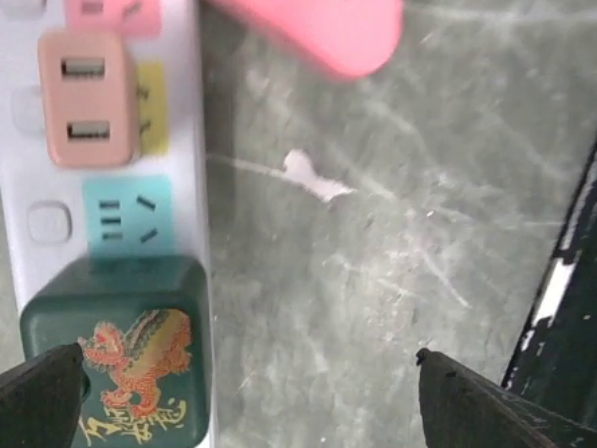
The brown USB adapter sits 6.8 inches from the camera.
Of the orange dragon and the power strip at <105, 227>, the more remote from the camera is the power strip.
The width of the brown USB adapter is 1.1 inches.
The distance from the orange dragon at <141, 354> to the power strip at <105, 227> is 2.7 inches.
